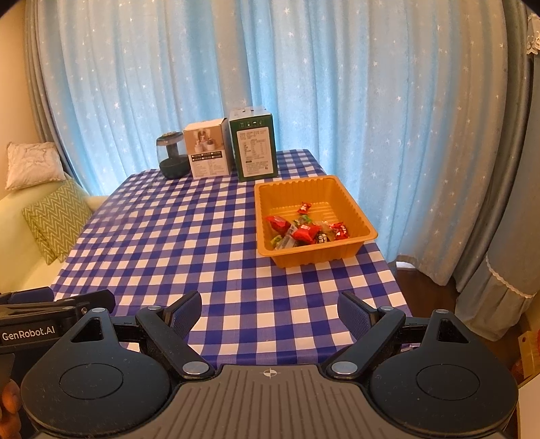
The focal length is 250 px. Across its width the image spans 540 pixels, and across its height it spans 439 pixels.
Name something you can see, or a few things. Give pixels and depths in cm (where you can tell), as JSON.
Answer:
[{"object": "orange plastic tray", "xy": [355, 209], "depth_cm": 50.6}, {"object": "green box", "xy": [254, 144], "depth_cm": 74.2}, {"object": "blue checked table", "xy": [169, 243], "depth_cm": 57.8}, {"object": "dark glass jar", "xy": [172, 158]}, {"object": "white box", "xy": [208, 151], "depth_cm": 82.3}]

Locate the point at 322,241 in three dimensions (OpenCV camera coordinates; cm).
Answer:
(10.6, 4.4, 50.5)

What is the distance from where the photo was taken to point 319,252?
0.45 meters

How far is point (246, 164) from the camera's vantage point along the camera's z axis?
2.542 ft

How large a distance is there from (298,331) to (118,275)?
1.356 ft

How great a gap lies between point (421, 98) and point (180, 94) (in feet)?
3.36

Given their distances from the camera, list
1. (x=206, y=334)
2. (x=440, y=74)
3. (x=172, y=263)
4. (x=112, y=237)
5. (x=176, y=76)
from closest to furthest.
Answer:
1. (x=206, y=334)
2. (x=172, y=263)
3. (x=112, y=237)
4. (x=440, y=74)
5. (x=176, y=76)

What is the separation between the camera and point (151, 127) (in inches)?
44.32

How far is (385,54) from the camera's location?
74.2 cm

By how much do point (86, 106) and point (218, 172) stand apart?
3.489 ft

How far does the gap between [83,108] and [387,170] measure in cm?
166.6

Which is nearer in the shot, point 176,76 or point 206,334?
point 206,334

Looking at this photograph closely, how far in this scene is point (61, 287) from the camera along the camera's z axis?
18.20 inches

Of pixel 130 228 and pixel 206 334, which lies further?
pixel 130 228

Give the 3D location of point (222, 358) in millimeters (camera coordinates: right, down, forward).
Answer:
(-69, 197, 322)

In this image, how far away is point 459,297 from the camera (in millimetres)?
1098

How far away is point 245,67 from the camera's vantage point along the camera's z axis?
0.86 m

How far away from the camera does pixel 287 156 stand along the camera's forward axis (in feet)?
3.16
